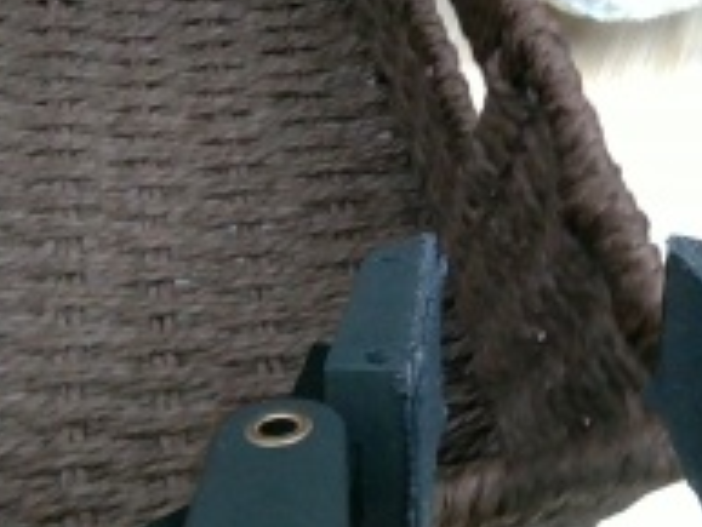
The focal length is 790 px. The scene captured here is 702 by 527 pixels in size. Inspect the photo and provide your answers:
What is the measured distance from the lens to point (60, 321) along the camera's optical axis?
0.817 feet

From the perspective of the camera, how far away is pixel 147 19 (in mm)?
303

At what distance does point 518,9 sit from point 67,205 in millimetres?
170

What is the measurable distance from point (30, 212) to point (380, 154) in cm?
11.2

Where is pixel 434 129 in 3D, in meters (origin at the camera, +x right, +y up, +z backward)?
(0.025, 0.039, -0.228)

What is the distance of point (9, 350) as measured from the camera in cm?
24.4

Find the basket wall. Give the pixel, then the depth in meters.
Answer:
(540,267), 0.164 meters

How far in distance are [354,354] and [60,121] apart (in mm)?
234

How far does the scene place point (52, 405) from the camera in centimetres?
23.7

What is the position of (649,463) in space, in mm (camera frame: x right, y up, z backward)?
(46, -31, -118)

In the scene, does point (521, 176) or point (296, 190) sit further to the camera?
point (296, 190)

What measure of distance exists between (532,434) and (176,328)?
4.49 inches

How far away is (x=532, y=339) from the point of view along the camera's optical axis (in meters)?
0.178

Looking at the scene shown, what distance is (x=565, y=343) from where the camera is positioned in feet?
0.518

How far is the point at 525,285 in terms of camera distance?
0.176 m

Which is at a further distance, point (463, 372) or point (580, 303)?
point (463, 372)

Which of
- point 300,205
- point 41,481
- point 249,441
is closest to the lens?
point 249,441

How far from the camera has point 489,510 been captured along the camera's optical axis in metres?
0.120
